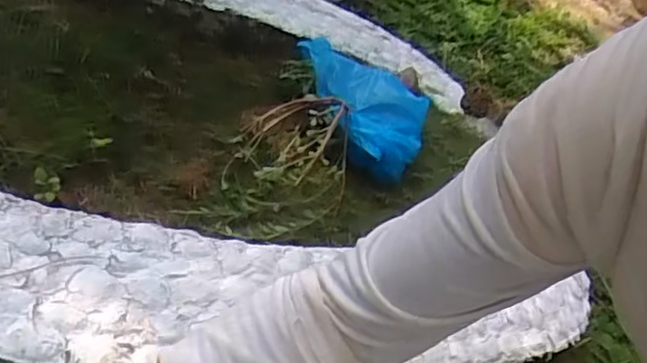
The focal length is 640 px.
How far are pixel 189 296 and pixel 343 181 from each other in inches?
16.77

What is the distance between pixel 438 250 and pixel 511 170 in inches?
2.49

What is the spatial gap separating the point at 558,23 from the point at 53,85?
1597 millimetres

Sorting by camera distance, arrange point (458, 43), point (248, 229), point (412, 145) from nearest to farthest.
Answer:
point (248, 229) < point (412, 145) < point (458, 43)

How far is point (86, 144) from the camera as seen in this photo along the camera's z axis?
0.850 meters

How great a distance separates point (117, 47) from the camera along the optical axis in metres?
0.937

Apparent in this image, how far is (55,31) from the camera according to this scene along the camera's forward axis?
2.828ft

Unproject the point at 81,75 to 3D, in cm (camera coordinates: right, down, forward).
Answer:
(-33.5, -14.7, 88.1)

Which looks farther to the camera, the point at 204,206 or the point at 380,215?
the point at 380,215

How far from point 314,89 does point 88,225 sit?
1.765 feet

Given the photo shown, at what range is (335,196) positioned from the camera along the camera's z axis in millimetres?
954

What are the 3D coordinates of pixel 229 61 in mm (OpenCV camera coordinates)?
(-151, -193, 1028)

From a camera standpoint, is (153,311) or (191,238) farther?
(191,238)

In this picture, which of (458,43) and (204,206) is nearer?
(204,206)

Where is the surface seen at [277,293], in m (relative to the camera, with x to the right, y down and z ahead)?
(-0.029, 0.072, 0.410)

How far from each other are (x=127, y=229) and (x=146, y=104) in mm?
419

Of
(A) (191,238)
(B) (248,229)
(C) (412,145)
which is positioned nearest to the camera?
(A) (191,238)

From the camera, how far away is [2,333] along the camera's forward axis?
0.461 metres

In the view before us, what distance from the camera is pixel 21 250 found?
20.27 inches

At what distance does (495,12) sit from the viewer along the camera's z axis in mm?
1982

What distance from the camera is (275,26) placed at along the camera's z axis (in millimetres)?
1057

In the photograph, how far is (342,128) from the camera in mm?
969

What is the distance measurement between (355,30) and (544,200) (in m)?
0.934
